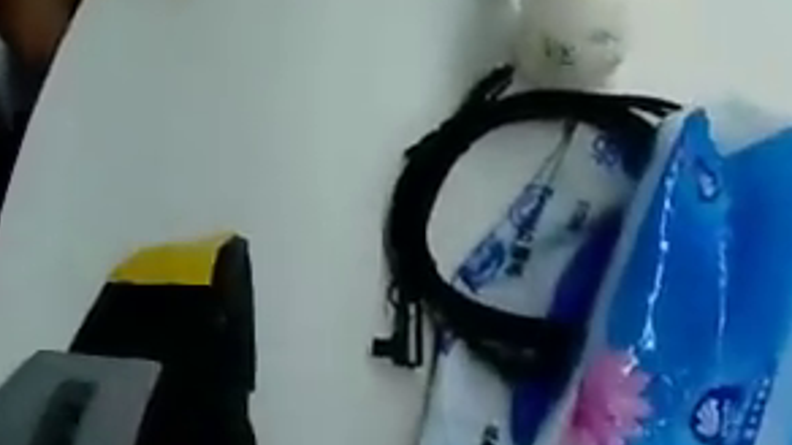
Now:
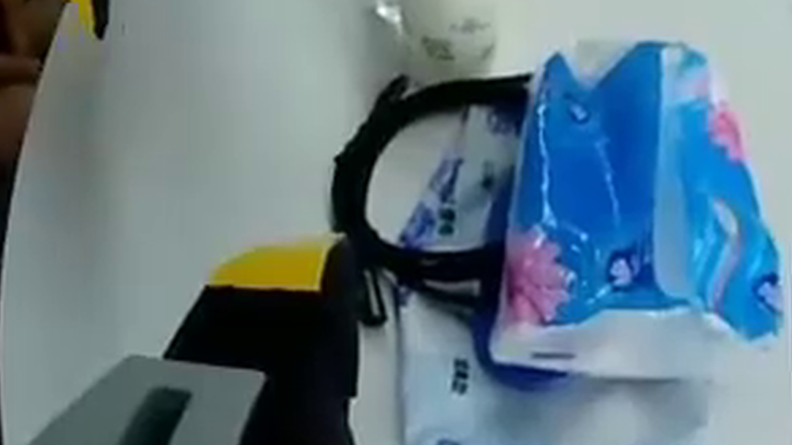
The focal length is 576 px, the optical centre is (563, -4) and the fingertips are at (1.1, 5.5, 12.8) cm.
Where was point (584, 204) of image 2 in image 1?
[690, 325]
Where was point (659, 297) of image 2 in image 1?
out of view
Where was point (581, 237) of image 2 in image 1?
[678, 371]
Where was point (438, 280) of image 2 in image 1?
[492, 340]
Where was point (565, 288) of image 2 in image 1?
[640, 425]
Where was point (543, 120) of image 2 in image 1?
[670, 199]
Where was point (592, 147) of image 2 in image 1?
[713, 240]
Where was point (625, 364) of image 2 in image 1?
out of view
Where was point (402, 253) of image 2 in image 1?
[458, 298]
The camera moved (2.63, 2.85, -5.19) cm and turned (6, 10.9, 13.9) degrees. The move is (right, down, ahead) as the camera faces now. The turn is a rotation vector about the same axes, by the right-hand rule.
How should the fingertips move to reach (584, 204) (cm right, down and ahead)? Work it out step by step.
Match in image 1: (690, 325)
Lens distortion: too large to triangulate
Depth ≈ 18.9 cm
Right of the camera ≈ 0.7 cm
Down from the camera ≈ 7.2 cm
Offset = (right, down, depth) - fingertips = (0.7, 7.2, 18.9) - (1.1, 5.5, 12.8) = (-0.4, 1.7, 6.1) cm
Would the fingertips close on that exact spot? no
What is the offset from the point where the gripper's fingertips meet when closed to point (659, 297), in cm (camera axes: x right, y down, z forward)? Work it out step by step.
Match in image 1: out of view, so can't triangulate
Depth ≈ 15.1 cm
Right of the camera ≈ 2.8 cm
Down from the camera ≈ 8.9 cm
Offset = (right, down, depth) - fingertips = (2.8, 8.9, 15.1) - (1.1, 5.5, 12.8) = (1.7, 3.4, 2.3) cm
Would the fingertips close on that exact spot? no
